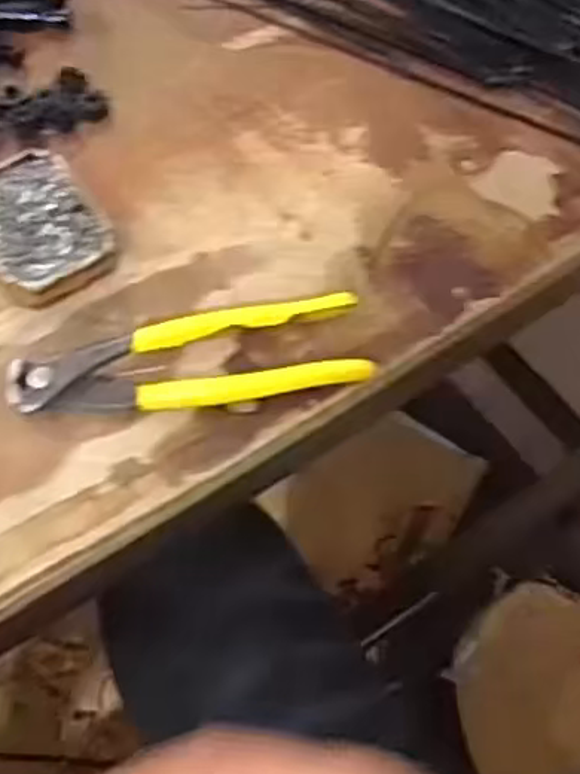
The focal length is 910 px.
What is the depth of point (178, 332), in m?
0.43
